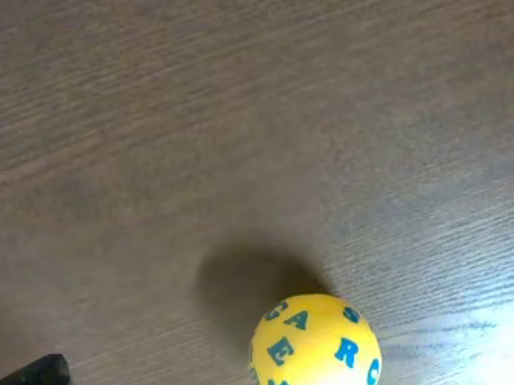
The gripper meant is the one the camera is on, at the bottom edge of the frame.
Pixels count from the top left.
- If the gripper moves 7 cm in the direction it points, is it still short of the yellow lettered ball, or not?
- yes
